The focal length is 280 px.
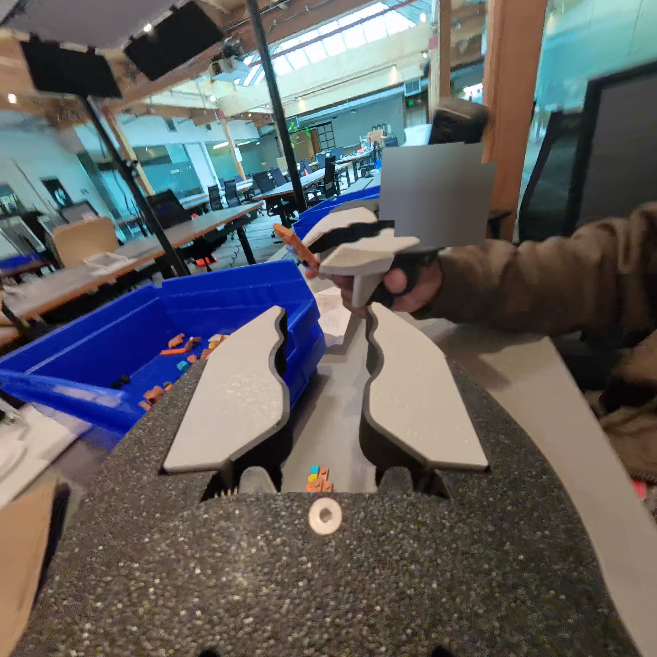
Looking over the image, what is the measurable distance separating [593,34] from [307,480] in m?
4.665

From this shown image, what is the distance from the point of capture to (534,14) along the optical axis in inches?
42.09

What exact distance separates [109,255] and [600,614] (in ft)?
7.356

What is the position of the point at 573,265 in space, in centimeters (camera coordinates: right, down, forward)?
(27.2, -7.0, 30.7)

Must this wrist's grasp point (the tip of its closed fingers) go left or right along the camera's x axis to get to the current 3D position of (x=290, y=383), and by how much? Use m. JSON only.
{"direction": "left", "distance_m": 0.040}

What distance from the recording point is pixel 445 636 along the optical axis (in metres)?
0.038

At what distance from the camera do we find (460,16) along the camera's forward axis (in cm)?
474.7

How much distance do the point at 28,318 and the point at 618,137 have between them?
6.866ft

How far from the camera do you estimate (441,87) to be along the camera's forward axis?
4.632 m

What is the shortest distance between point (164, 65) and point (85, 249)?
1.449 meters

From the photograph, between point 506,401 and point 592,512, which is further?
point 506,401

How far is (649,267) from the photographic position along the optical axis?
0.291m

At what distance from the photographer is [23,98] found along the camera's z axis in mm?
4843

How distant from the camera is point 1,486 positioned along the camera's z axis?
0.310 meters

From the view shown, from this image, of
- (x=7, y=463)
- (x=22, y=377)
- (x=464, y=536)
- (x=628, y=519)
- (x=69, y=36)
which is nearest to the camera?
(x=464, y=536)

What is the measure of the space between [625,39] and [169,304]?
4.119m

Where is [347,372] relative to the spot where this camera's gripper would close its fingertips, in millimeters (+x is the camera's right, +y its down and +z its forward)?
(25, 67, 218)

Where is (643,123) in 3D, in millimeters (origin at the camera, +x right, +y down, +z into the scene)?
(609, -397, 534)

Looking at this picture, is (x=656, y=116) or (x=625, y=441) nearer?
(x=625, y=441)

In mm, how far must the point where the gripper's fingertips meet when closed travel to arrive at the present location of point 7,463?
462

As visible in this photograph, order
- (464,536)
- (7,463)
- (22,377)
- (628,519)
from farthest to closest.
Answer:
(7,463) > (22,377) > (628,519) > (464,536)

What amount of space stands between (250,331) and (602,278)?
0.394m

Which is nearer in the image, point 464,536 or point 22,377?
point 464,536

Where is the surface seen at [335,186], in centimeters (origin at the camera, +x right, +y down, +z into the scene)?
(10.9, -231.5, 448.7)

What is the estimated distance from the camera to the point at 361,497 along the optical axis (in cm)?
5.4

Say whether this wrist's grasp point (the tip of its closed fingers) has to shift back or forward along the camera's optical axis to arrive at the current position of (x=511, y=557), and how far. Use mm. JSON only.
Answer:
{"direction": "back", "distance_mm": 99}

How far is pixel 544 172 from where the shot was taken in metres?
1.286
